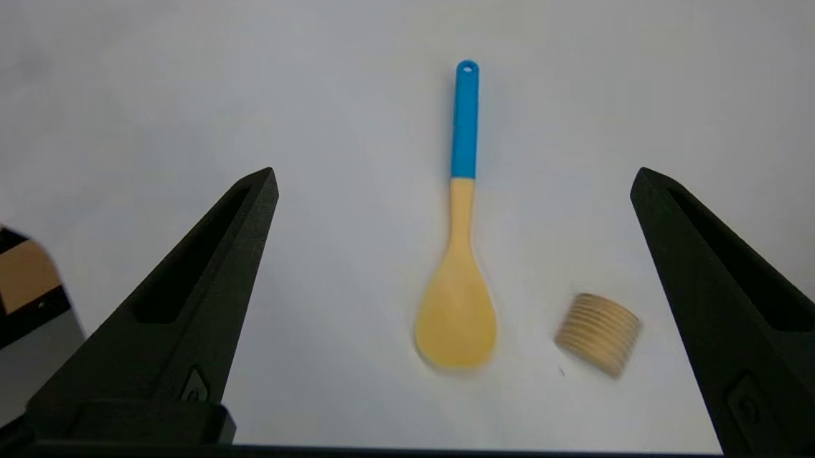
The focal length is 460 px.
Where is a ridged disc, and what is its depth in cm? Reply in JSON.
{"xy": [598, 334], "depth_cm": 23.4}
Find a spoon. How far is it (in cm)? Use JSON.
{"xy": [461, 242], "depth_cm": 25.9}
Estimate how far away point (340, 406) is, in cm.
23.0
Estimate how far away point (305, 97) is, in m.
0.307
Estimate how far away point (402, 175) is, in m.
0.284
